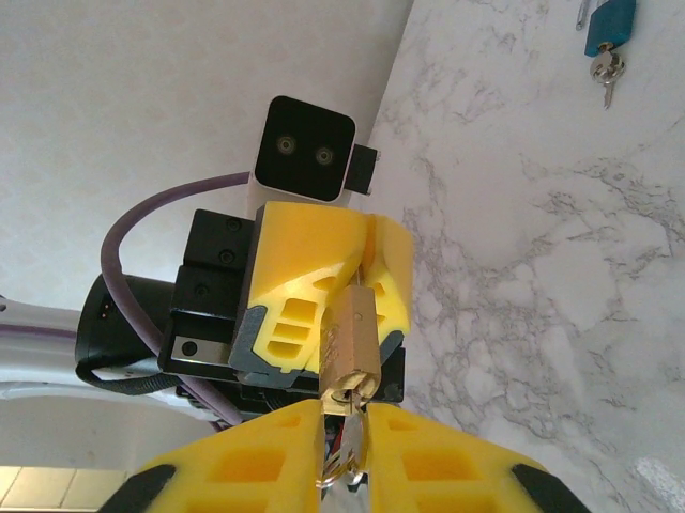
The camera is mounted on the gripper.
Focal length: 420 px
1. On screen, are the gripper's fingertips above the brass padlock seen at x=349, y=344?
No.
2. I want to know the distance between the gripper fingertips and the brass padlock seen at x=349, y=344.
Around 0.017 m to the brass padlock seen at x=349, y=344.
